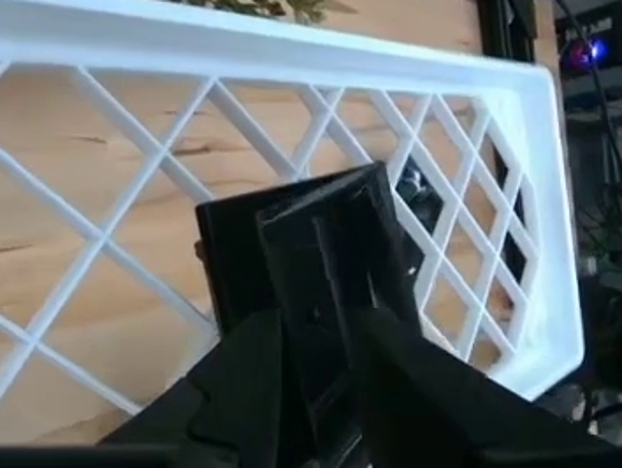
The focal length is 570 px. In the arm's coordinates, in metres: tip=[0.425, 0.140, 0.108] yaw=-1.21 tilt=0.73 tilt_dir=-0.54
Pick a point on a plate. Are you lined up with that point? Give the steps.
Plate: pixel (318, 257)
Going straight down, the gripper lands at: (63, 304)
Gap right in the image ≈ 0.015 m
Gap up in the image ≈ 0.016 m
Image right, in the arm's axes = (cos(yaw), sin(yaw)) = (cos(-1.21), sin(-1.21)) = (0.353, -0.936)
Image up, in the arm's axes = (-sin(yaw), cos(yaw)) = (0.936, 0.353)
Move = gap right × image right + gap up × image up = 0.015 × (0.353, -0.936) + 0.016 × (0.936, 0.353) = (0.020, -0.008) m
Goal = tip + move = (0.425, 0.140) + (0.020, -0.008) = (0.445, 0.132) m
Distance to move = √(0.020² + (-0.008)²) = 0.022 m
Lined up (within 0.02 m)? 0.022 ≥ 0.02, so no
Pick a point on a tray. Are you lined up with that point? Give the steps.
Tray: pixel (529, 194)
Going straight down, the gripper lands at: (63, 304)
Gap right in the image ≈ 0.173 m
Gap up in the image ≈ 0.049 m
Image right, in the arm's axes = (cos(yaw), sin(yaw)) = (cos(-1.21), sin(-1.21)) = (0.353, -0.936)
Image up, in the arm's axes = (-sin(yaw), cos(yaw)) = (0.936, 0.353)
Move = gap right × image right + gap up × image up = 0.173 × (0.353, -0.936) + 0.049 × (0.936, 0.353) = (0.107, -0.145) m
Goal = tip + move = (0.425, 0.140) + (0.107, -0.145) = (0.532, -0.005) m
Distance to move = √(0.107² + (-0.145)²) = 0.180 m
Lined up (within 0.02 m)? 0.180 ≥ 0.02, so no
